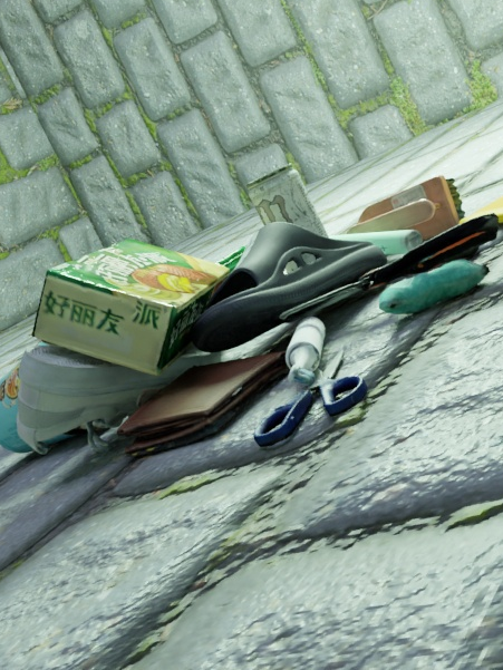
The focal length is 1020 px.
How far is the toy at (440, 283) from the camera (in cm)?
83.5
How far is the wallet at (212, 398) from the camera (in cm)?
82.3
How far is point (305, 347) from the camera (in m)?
0.774
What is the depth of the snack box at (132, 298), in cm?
93.5
